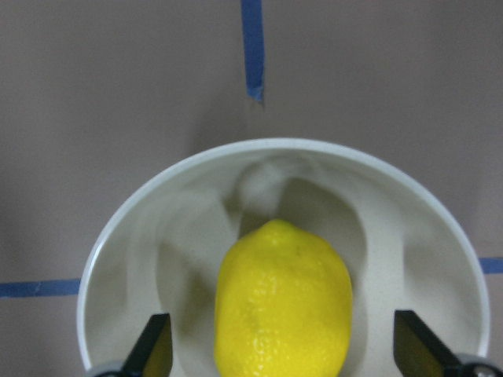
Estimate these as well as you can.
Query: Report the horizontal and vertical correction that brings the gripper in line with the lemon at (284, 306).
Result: Right 1 mm and up 12 mm
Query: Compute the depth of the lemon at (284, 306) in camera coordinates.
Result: 145 mm
